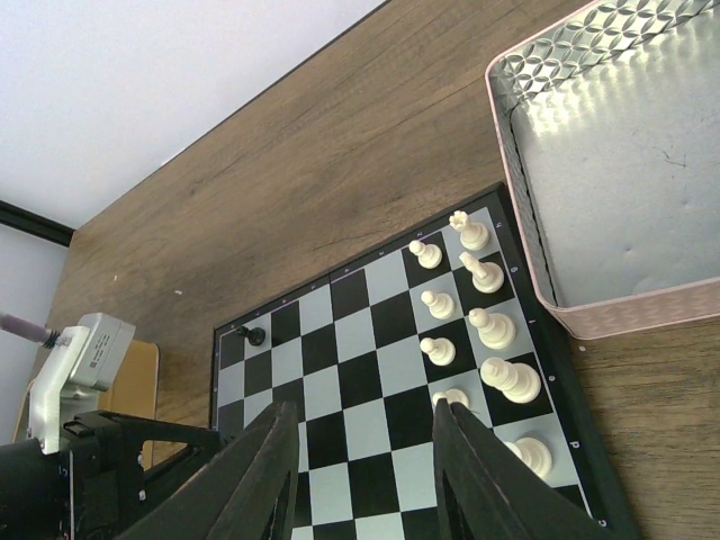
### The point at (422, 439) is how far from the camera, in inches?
The depth of the point at (422, 439) is 9.7 inches.

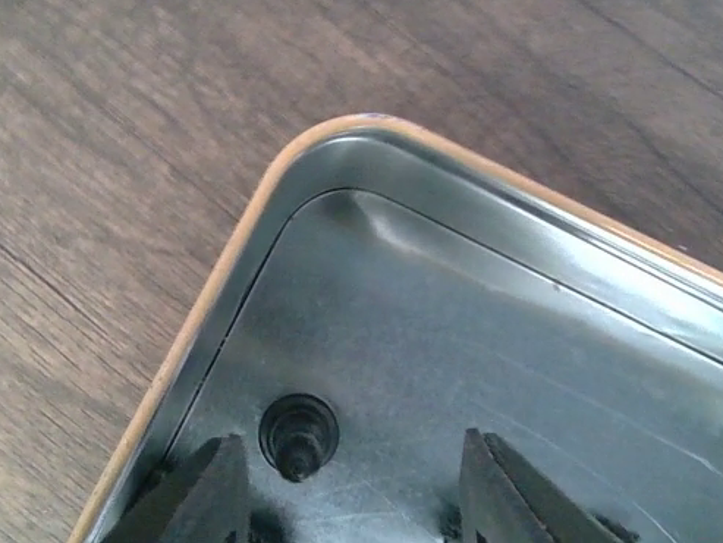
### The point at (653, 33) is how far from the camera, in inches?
The depth of the point at (653, 33) is 6.6 inches.

